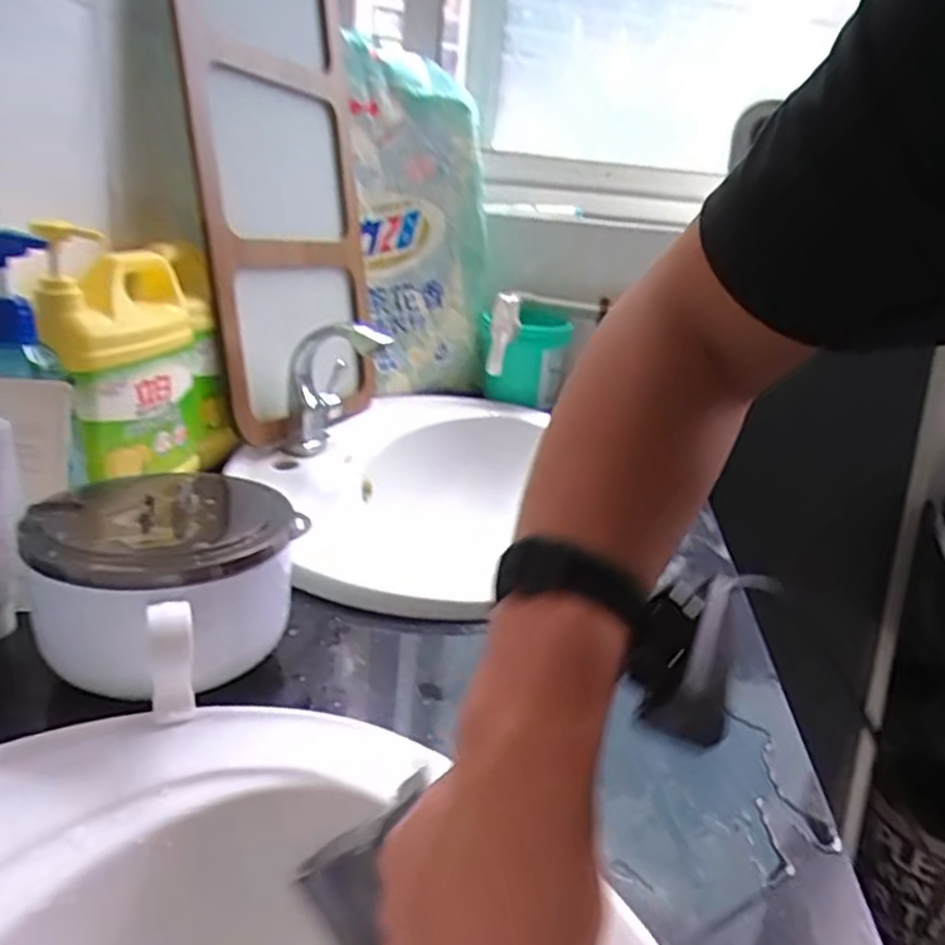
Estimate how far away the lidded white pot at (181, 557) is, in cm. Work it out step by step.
Edge pixels: (18, 529), (309, 529)
True span ≈ 17.9 cm
Span in pixels = 309 - 18 = 291 px
Focal length ≈ 770 px
Depth = focal length * true span / span in pixels = 770 * 17.9 / 291 = 47.4 cm
